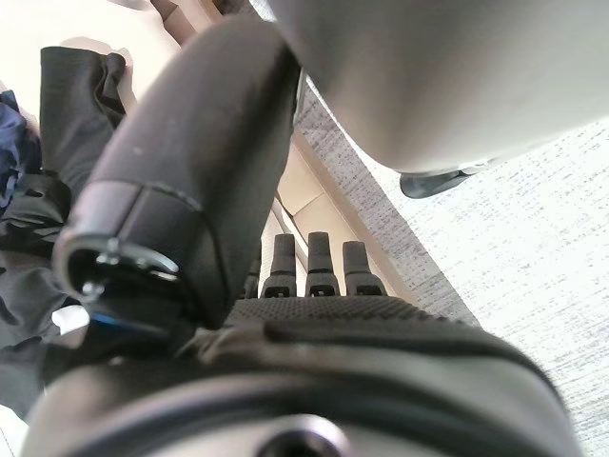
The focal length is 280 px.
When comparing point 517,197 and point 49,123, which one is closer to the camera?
point 49,123

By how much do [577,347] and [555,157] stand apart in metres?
0.378

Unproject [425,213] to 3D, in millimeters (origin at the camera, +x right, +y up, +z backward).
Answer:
(322, 27, -641)

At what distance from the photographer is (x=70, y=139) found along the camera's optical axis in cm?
38.8

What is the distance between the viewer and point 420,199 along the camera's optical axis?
2.072ft

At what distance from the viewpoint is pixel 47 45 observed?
41.4cm

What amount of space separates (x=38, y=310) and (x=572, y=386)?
37.23 inches

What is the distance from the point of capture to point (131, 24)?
0.410 meters

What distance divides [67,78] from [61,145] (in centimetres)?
9.2

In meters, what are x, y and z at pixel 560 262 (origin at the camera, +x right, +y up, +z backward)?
(0.547, -0.071, -0.561)

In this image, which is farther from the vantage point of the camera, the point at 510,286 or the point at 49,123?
the point at 510,286

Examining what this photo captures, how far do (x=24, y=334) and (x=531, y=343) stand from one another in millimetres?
886

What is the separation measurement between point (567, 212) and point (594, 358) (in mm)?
294

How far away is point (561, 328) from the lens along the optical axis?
572 millimetres

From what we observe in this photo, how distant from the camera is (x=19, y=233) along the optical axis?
1.200 ft

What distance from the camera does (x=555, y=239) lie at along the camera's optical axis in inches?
21.95

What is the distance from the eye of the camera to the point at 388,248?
2.228ft

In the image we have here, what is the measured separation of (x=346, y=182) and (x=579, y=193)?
430 mm

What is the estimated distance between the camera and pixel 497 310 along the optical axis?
0.618 meters

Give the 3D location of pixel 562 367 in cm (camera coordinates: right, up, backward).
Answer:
(57.4, -28.7, -57.8)
